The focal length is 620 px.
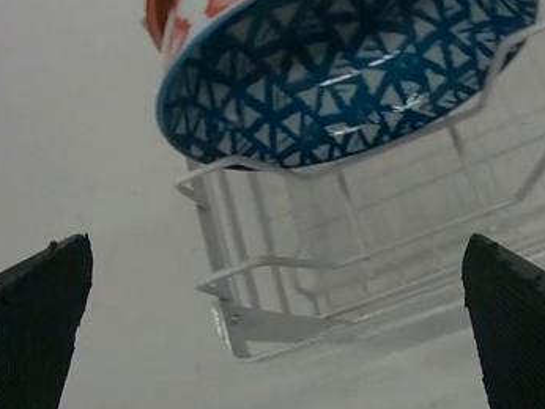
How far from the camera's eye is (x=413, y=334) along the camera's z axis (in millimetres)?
432

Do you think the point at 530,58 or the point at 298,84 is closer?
the point at 298,84

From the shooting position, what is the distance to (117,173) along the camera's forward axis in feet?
1.862

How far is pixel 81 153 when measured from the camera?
590 millimetres

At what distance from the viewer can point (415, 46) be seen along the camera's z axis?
0.701 ft

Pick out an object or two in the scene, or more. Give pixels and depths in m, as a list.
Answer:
- blue bowl (350,54): 0.223 m

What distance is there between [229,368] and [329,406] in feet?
0.280

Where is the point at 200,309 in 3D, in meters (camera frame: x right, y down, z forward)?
(-0.057, 0.084, 0.504)

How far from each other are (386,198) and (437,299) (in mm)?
83

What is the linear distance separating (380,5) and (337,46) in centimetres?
2.2

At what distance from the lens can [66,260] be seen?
0.138m

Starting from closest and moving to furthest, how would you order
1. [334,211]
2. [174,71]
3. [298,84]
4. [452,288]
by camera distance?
[174,71] → [298,84] → [452,288] → [334,211]

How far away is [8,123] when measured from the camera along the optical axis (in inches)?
25.08

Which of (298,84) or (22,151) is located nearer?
(298,84)

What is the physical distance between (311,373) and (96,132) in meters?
0.304

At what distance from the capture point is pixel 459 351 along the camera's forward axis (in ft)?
1.370

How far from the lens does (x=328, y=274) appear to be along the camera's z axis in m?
0.467

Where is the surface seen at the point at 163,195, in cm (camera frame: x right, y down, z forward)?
(-9.5, -0.8, 54.3)
